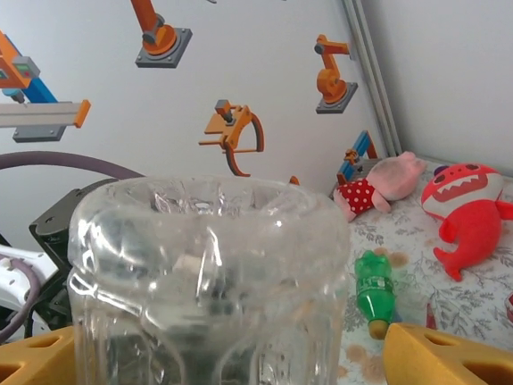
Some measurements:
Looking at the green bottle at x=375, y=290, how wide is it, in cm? Close to 5.6 cm.
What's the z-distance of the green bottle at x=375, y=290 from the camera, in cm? About 55.7 cm.
